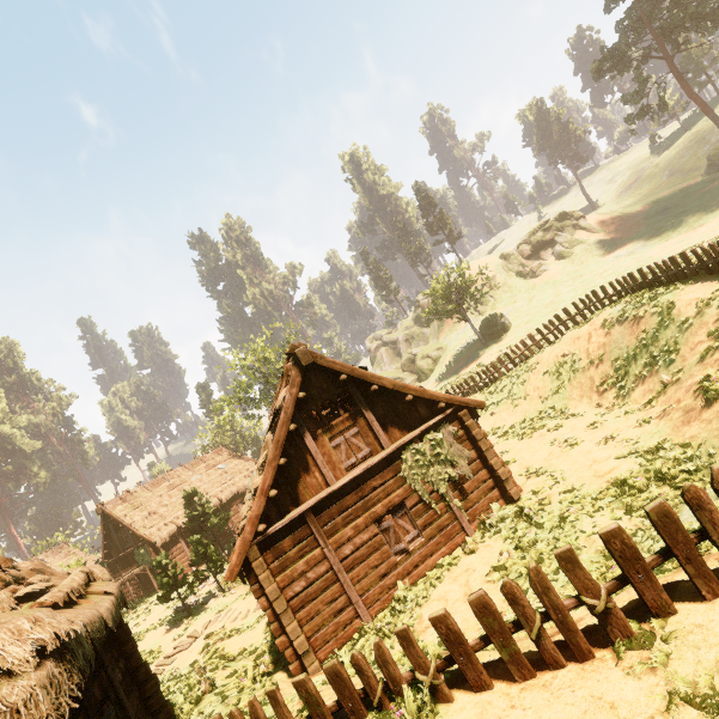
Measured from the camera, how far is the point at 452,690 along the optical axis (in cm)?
533

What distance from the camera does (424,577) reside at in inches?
447

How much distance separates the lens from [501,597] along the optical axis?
858cm

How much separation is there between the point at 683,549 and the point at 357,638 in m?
8.64

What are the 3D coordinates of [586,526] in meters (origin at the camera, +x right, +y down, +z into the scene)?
(5.55, 4.09, 9.23)

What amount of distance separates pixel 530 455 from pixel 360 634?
9420mm

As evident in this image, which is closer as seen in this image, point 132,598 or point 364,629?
point 364,629

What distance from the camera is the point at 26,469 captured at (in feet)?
234

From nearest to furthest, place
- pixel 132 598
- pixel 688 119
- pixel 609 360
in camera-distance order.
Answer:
pixel 609 360, pixel 132 598, pixel 688 119

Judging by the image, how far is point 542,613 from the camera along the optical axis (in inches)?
195

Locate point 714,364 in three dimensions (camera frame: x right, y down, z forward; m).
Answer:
(10.17, 0.15, 10.82)

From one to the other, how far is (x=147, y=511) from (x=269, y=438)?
25.4 meters

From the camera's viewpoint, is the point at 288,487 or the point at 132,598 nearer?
the point at 288,487

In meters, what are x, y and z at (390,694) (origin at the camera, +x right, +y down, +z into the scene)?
(0.48, 5.11, 5.80)

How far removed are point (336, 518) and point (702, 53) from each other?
3864 inches

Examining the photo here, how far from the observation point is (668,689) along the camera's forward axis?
3.86 meters

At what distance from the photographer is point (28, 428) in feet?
262

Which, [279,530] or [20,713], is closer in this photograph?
[20,713]

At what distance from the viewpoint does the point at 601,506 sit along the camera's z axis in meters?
9.69

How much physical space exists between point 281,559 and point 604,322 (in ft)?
56.5

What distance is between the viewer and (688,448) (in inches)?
381

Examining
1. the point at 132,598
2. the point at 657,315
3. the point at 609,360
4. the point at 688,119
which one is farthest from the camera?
the point at 688,119

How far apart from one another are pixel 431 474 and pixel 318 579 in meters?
4.47
